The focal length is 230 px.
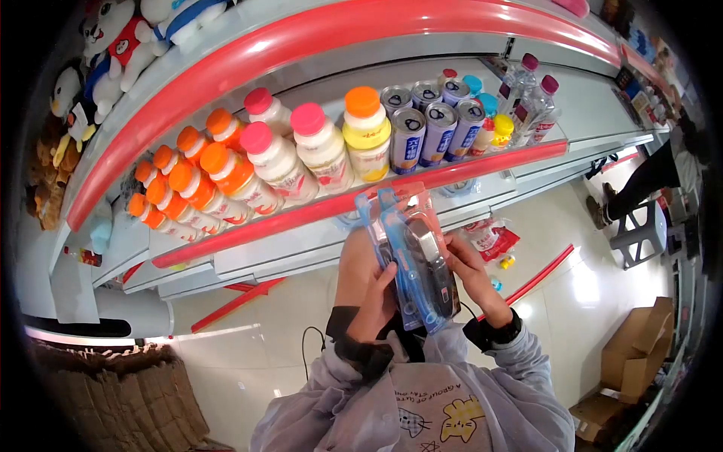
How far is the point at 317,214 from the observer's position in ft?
1.655

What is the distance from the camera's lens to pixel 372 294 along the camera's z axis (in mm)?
331

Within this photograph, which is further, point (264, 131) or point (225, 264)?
point (225, 264)

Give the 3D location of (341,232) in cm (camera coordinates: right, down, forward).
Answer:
(-7.3, 3.8, 75.8)

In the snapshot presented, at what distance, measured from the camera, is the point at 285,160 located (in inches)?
11.47

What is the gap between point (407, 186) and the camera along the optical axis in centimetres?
34.0

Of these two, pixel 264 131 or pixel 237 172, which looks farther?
pixel 237 172

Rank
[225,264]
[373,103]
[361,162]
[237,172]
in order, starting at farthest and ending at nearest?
[225,264]
[361,162]
[237,172]
[373,103]

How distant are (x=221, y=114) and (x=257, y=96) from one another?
57mm

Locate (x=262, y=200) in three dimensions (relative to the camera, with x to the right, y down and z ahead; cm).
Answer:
(-16.7, -3.4, 35.8)

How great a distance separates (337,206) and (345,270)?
0.597 feet

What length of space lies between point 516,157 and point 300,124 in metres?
0.483

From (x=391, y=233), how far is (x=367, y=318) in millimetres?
147

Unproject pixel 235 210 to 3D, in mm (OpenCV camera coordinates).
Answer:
(-232, -18, 373)

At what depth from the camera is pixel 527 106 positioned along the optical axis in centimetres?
30.3

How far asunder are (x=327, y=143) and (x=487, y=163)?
36.3cm

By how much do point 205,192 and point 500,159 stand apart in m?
0.580

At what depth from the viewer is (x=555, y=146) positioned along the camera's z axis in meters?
0.421

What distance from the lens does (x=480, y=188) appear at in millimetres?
732

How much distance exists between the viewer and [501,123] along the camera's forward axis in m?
0.345

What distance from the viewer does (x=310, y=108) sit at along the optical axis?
24.2 cm

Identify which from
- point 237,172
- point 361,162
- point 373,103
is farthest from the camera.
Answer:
point 361,162
